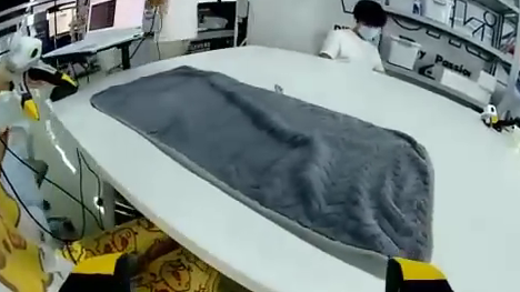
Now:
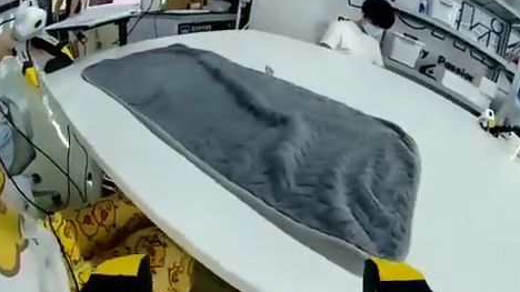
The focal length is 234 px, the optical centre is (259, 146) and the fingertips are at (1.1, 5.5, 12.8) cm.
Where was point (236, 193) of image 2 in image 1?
[271, 218]
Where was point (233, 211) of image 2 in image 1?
[273, 236]
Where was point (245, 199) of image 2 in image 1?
[280, 223]
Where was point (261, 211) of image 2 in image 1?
[298, 233]
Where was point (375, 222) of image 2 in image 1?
[400, 232]
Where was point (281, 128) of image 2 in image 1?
[303, 149]
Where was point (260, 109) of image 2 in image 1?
[280, 131]
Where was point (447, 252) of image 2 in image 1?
[464, 252]
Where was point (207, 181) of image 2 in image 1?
[241, 208]
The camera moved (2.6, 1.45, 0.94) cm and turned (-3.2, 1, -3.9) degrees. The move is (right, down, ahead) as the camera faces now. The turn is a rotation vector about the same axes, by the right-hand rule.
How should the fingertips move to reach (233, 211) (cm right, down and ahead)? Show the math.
Match in image 1: (273, 236)
Lens distortion: small
With the camera's turn undone = (273, 236) rotated by (3.2, -1, 3.9) degrees = (263, 222)
Shift in x = 263 - 233 = 30 px
Pixels from centre = 263 - 259 = 4 px
Depth = (focal length * move right - pixels from centre * move ahead) / shift = (234 * 2.6 - 4 * 0.94) / 30 = (608.4 - 3.76) / 30 = 604.64 / 30 = 20.2 cm
Right of the camera: about -2.3 cm
Down from the camera: about 5.8 cm
Offset = (right, down, depth) - fingertips = (-2.3, 5.8, 20.2) - (1.1, 5.5, 12.8) = (-3.4, 0.3, 7.4) cm
Between the fingers? no
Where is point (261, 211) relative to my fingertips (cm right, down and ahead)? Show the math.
Match in image 1: (298, 233)
Lens distortion: small
With the camera's turn undone = (298, 233) rotated by (3.2, -1, 3.9) degrees = (288, 220)
Shift in x = 288 - 261 = 27 px
Pixels from centre = 288 - 259 = 29 px
Depth = (focal length * move right - pixels from centre * move ahead) / shift = (234 * 2.6 - 29 * 0.94) / 27 = (608.4 - 27.26) / 27 = 581.14 / 27 = 21.5 cm
Right of the camera: about 0.2 cm
Down from the camera: about 6.2 cm
Offset = (right, down, depth) - fingertips = (0.2, 6.2, 21.5) - (1.1, 5.5, 12.8) = (-0.9, 0.7, 8.7) cm
Between the fingers? no
